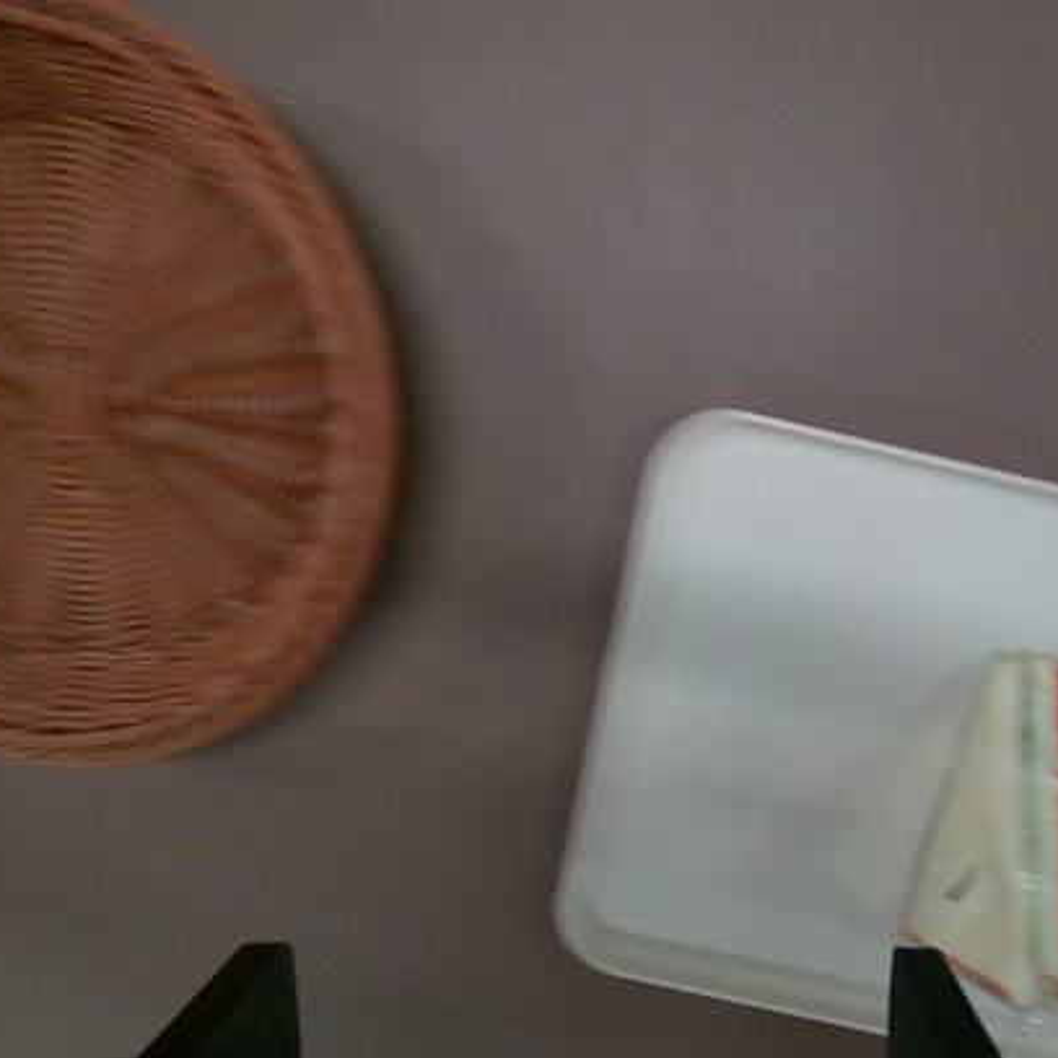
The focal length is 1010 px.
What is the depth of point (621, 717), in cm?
45.2
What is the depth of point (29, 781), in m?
0.48
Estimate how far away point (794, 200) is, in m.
0.40
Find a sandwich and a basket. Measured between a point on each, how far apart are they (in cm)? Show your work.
Sandwich: at (1028, 831), depth ≈ 43.0 cm
Basket: at (86, 390), depth ≈ 42.0 cm
Gap across the image ≈ 44.0 cm
Depth gap = 43.0 - 42.0 = 1.0 cm
Straight-line distance = √(gap across the image² + depth gap²) = √(44.0² + 1.0²) = 44.0 cm
